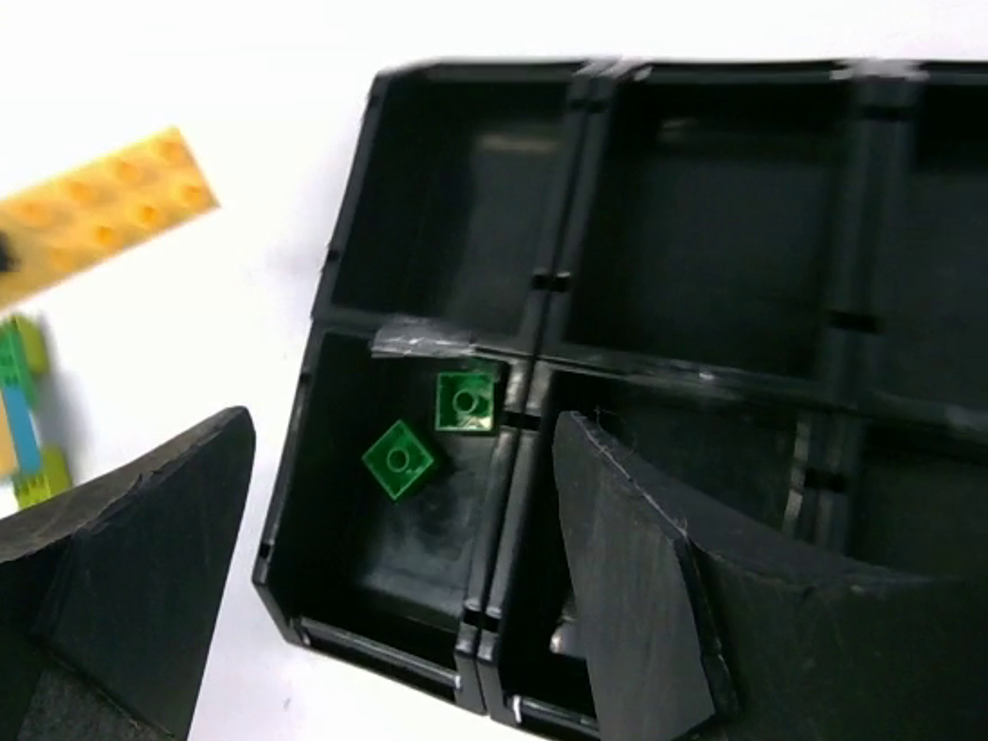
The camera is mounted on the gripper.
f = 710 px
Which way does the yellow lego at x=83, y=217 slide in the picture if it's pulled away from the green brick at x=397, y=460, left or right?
left
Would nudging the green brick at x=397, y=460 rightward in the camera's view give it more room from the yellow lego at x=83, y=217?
yes
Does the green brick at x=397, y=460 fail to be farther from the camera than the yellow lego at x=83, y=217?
no
